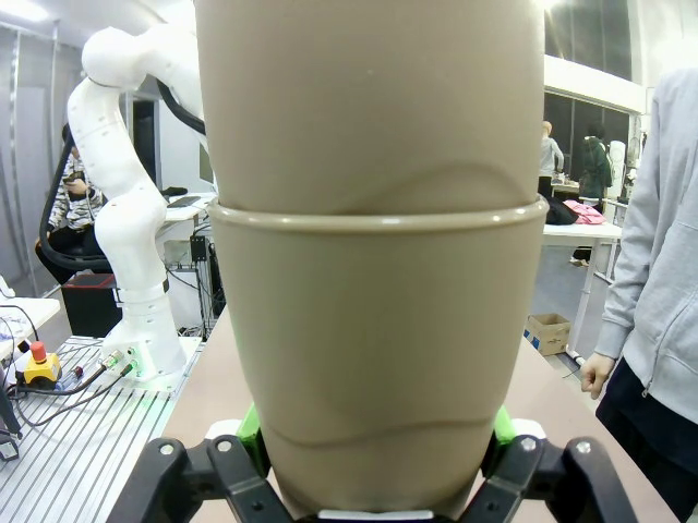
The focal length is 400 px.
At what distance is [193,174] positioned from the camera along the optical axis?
3.91 metres

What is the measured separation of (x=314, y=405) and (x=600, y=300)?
12.900ft

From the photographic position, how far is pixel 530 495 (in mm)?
86

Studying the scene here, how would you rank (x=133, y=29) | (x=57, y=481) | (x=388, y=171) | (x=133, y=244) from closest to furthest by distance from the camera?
1. (x=388, y=171)
2. (x=57, y=481)
3. (x=133, y=244)
4. (x=133, y=29)

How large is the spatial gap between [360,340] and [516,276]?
32mm

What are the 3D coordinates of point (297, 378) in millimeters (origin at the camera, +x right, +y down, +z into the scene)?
(-10, 20, 77)

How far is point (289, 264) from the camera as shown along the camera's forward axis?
6.7cm

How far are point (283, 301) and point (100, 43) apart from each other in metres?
0.72

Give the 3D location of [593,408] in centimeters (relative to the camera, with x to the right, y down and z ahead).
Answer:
(134.7, 71.0, 178.5)

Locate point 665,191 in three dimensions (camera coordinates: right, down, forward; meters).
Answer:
(0.528, -0.146, 0.491)

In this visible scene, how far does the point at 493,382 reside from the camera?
0.08m

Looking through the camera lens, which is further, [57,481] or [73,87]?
[73,87]

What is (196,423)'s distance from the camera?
1.564 feet

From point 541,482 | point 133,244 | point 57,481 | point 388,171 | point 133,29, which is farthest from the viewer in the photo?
point 133,29

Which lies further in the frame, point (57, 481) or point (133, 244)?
point (133, 244)

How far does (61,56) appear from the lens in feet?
9.36

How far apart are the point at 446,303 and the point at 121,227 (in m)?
0.71

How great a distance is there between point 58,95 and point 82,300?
9.113ft

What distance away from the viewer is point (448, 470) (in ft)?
0.29

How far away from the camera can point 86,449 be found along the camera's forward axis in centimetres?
55.6

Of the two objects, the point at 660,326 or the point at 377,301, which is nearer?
the point at 377,301

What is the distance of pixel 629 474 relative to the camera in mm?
352

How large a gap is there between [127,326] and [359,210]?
87.0 cm
